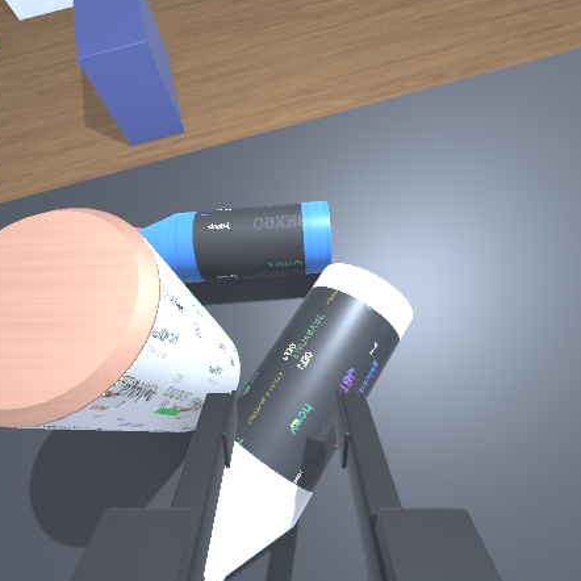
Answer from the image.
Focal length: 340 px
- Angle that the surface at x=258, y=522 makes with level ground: 38 deg
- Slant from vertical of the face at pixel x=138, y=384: 0 deg
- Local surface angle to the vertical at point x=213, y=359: 0 deg
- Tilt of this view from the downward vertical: 24 deg
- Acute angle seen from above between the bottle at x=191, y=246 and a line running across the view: 3 deg
